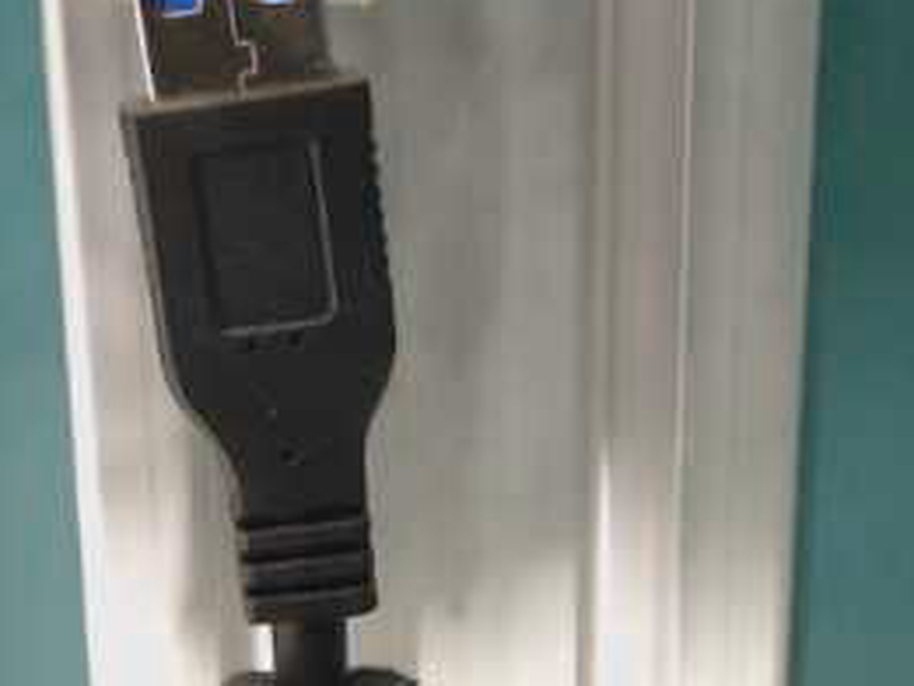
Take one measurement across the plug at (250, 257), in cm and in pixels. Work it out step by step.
Physical span ≈ 1.6 cm
Opposite edges: (147, 269), (384, 242)
Apparent span = √((384 − 147)² + (269 − 242)²) = 239 px
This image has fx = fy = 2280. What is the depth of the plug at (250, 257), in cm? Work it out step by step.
Depth = focal length × physical span / apparent span = 2280 × 1.6 / 239 = 15.3 cm
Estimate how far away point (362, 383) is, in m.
0.154
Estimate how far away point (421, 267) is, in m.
0.188
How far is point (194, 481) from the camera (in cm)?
20.0
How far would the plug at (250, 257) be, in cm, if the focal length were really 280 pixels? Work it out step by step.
Depth = focal length × physical span / apparent span = 280 × 1.6 / 239 = 1.9 cm
